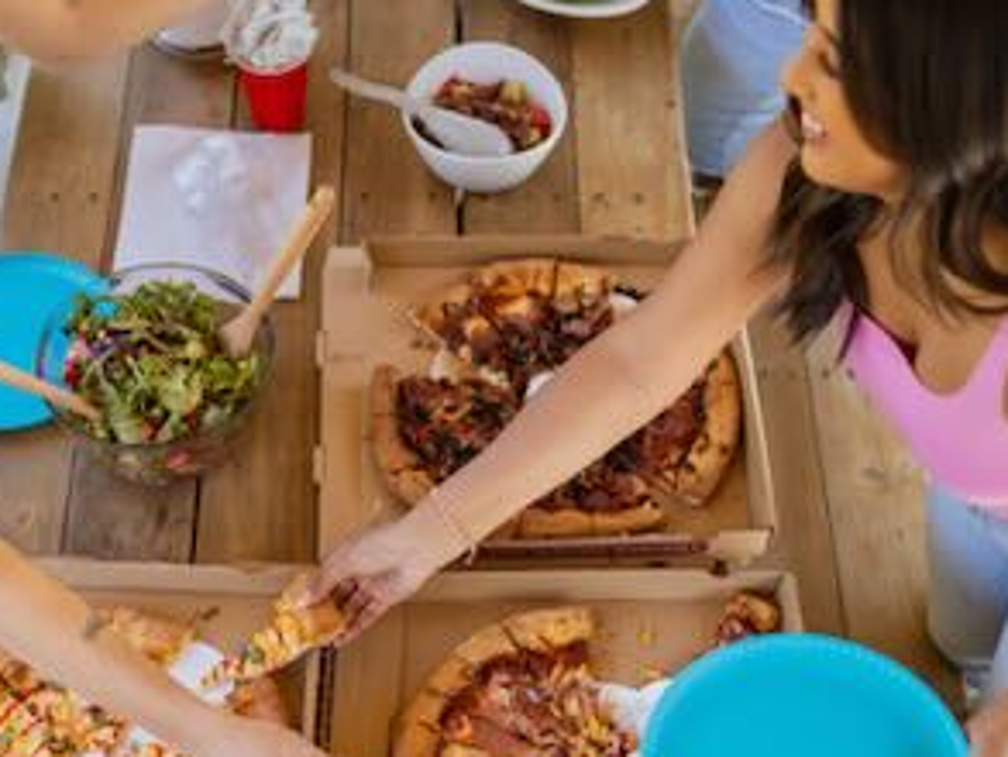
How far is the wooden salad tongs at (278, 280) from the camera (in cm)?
195.5
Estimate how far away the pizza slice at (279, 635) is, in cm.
180.2
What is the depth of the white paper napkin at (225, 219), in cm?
230.7
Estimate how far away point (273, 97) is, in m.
2.336
